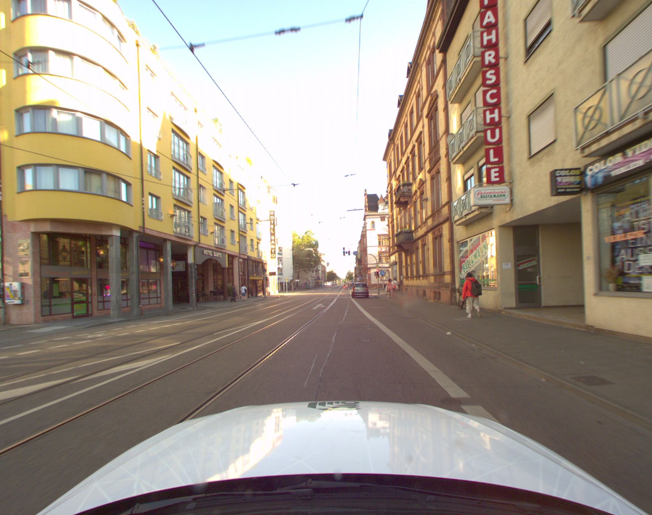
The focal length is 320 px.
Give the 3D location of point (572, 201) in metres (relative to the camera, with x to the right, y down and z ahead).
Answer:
(6.38, -1.41, 8.26)

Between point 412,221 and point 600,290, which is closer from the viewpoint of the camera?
point 600,290

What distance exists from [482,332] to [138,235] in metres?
19.1

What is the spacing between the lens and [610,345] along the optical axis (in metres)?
5.86

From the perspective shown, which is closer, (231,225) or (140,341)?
(140,341)

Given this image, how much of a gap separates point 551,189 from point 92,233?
1967 centimetres

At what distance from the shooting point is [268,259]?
50067mm

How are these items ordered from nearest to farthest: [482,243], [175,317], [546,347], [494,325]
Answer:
[546,347]
[494,325]
[482,243]
[175,317]

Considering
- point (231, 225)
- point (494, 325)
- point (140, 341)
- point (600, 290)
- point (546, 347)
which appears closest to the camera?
point (546, 347)

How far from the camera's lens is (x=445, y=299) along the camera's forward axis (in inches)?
683

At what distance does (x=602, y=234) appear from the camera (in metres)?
7.23

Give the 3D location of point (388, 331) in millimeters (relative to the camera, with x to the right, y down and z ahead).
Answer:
(2039, 2388, 10078)

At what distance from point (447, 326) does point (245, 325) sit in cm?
850

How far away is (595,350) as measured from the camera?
226 inches

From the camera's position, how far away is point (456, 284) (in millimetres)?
16047

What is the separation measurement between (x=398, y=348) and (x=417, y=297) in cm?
1617

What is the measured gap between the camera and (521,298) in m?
11.5

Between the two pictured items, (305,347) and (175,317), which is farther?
(175,317)

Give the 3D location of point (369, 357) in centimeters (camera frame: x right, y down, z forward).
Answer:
(94, 216, 671)

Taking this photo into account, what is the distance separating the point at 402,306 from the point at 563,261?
8284 millimetres

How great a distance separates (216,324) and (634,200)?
14888mm

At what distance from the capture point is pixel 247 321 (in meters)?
15.2

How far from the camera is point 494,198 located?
1068cm
